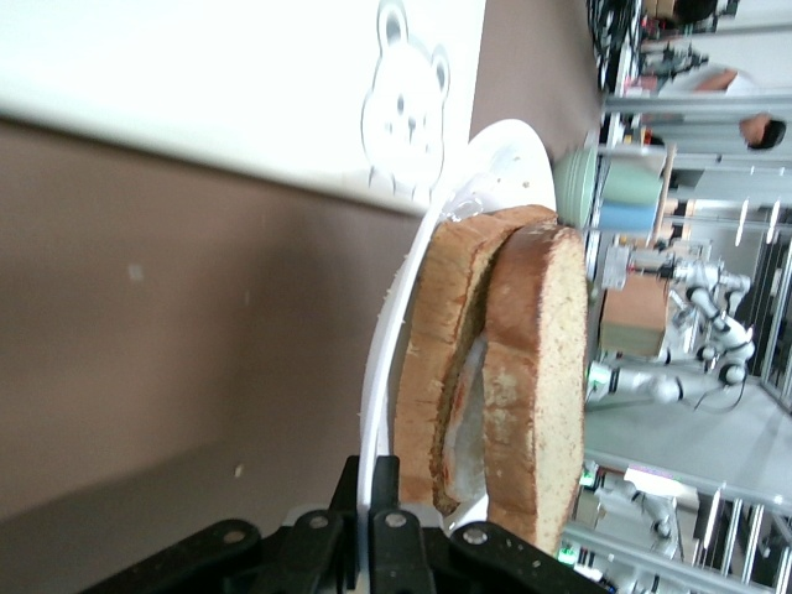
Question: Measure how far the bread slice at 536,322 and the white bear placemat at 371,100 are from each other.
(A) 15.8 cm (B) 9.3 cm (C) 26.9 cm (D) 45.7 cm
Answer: (A) 15.8 cm

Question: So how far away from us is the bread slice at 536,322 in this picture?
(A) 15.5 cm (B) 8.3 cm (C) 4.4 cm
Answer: (A) 15.5 cm

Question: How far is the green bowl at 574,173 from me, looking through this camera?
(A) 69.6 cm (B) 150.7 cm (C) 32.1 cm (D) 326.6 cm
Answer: (A) 69.6 cm

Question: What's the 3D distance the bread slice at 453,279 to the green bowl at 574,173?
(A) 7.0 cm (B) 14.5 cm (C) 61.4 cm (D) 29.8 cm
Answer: (C) 61.4 cm

